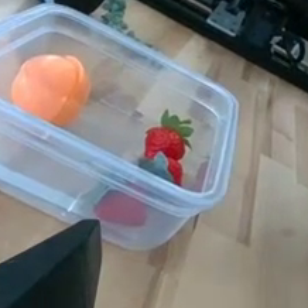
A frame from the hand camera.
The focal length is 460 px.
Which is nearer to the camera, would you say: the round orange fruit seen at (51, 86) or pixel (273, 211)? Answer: round orange fruit seen at (51, 86)
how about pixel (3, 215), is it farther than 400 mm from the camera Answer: no
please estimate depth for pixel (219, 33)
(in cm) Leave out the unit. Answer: 69.9
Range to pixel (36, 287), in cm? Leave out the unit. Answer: 7.3
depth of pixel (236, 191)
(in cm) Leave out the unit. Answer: 38.6
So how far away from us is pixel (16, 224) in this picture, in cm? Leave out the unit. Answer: 26.5
